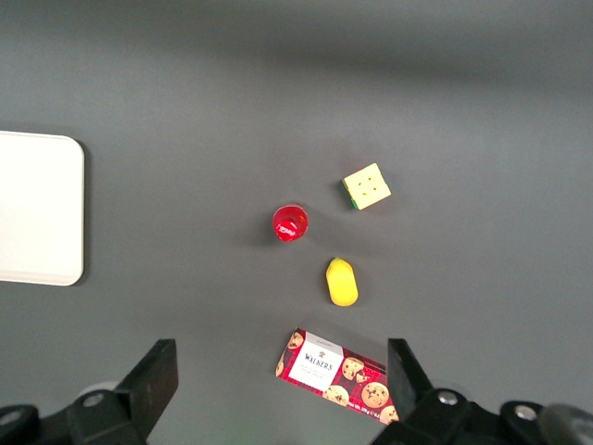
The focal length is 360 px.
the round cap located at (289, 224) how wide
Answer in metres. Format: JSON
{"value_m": 0.053}
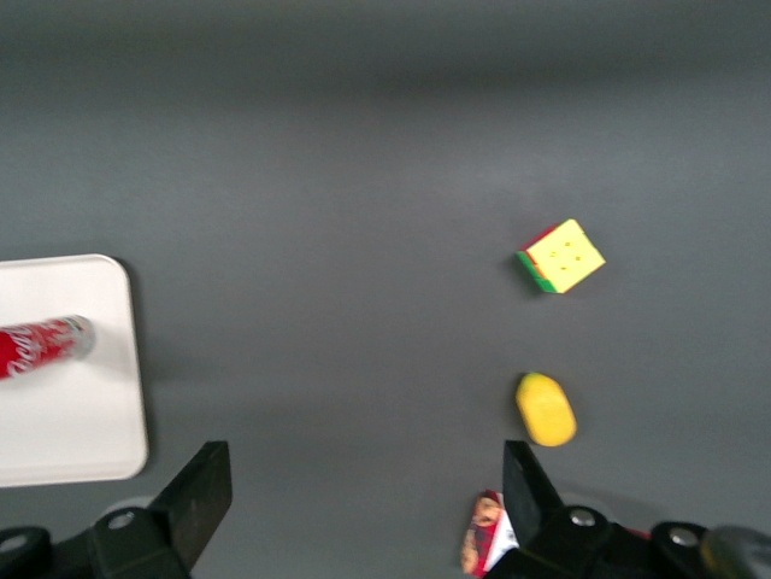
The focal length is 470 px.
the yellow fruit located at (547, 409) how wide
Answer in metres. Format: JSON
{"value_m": 0.049}
